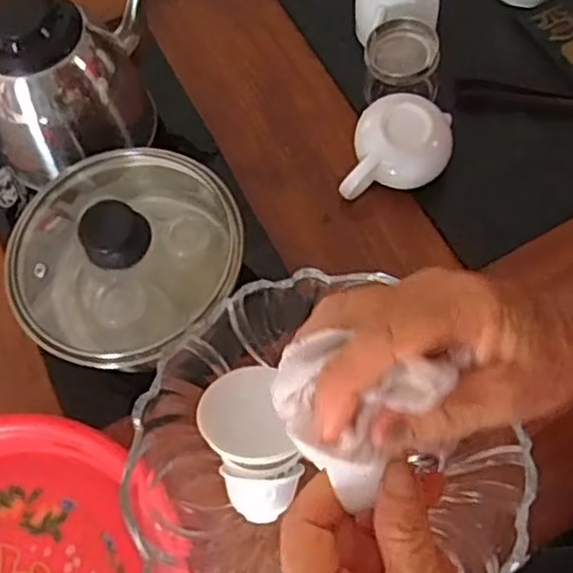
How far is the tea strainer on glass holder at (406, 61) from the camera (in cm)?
60.7
